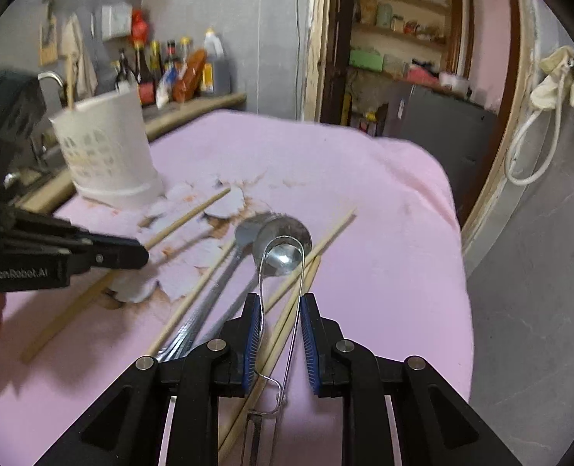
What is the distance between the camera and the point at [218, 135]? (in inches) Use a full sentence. From the viewpoint of this photo, the point at [218, 135] is 14.3 inches away.
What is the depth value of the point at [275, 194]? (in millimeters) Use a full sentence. Looking through the camera, the point at [275, 194] is about 245 millimeters away.
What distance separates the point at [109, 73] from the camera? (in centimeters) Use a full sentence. The point at [109, 73] appears at a camera distance of 55.8 centimeters.
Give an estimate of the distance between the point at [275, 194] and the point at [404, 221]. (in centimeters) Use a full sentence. The real-world distance between the point at [275, 194] and the point at [404, 221] is approximately 13.5 centimeters.
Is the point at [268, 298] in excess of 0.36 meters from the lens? No
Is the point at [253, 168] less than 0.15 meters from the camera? No
